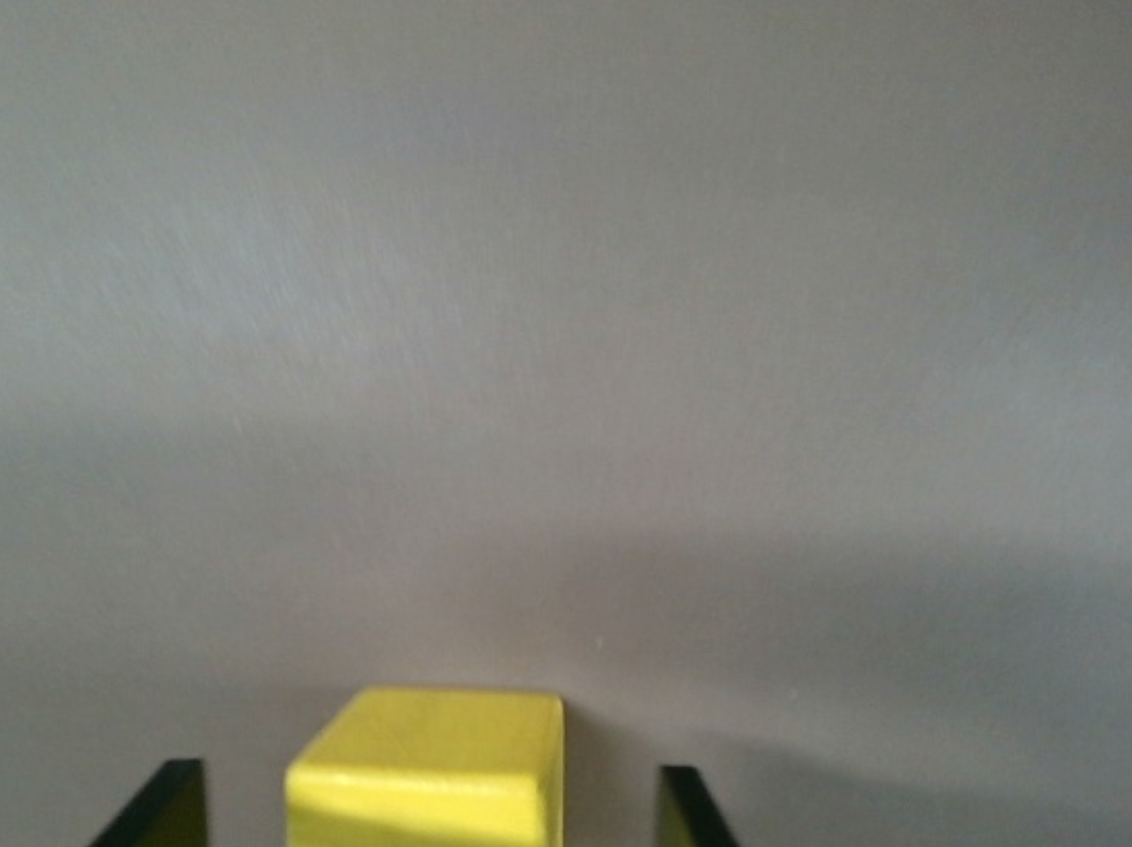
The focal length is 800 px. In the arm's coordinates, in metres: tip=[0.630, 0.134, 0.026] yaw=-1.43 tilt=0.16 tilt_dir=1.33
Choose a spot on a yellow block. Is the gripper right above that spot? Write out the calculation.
Yellow block: pixel (425, 812)
Where the gripper would land: (439, 788)
Gap right in the image ≈ 0.002 m
Gap up in the image ≈ 0.005 m (measured in the arm's xy plane; from this camera angle, the point appears below the landing spot)
Image right, in the arm's axes = (cos(yaw), sin(yaw)) = (cos(-1.43), sin(-1.43)) = (0.140, -0.990)
Image up, in the arm's axes = (-sin(yaw), cos(yaw)) = (0.990, 0.140)
Move = gap right × image right + gap up × image up = 0.002 × (0.140, -0.990) + 0.005 × (0.990, 0.140) = (0.005, -0.001) m
Goal = tip + move = (0.630, 0.134) + (0.005, -0.001) = (0.635, 0.133) m
Length of the move = √(0.005² + (-0.001)²) = 0.005 m
Lined up (within 0.02 m)? 0.005 < 0.02, so yes
